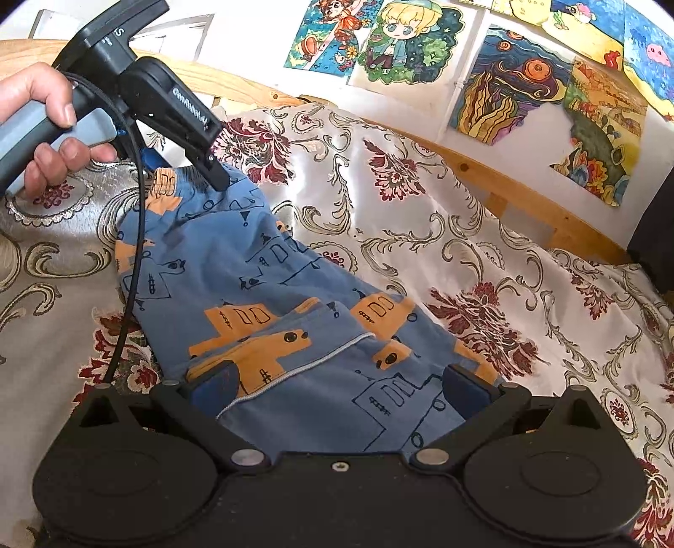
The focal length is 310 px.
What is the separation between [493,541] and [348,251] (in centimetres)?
34.3

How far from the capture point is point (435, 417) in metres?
0.173

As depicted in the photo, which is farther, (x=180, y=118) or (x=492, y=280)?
(x=492, y=280)

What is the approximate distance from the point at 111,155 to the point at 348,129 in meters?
0.420

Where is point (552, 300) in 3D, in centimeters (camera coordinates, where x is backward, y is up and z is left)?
(-39.8, -1.5, -32.1)

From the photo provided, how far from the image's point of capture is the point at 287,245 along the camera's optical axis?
0.894ft

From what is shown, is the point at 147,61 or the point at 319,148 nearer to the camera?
the point at 147,61

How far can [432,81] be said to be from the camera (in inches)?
26.79

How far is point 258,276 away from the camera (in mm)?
245

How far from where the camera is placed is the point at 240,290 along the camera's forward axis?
0.228m

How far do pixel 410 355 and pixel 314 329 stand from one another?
68mm

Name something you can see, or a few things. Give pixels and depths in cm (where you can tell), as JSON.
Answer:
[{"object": "black cable", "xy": [141, 223]}, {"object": "wooden bed rail", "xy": [518, 186], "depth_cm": 63.6}, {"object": "floral bedspread", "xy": [421, 236], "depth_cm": 43.7}]

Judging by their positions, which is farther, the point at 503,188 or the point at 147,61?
the point at 503,188

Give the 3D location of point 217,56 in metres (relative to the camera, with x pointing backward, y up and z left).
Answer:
(-0.893, 0.900, 0.474)

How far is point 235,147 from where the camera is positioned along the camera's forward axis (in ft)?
1.150

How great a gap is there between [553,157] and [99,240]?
0.906m

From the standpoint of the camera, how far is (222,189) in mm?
240

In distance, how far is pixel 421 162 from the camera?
1.929 feet
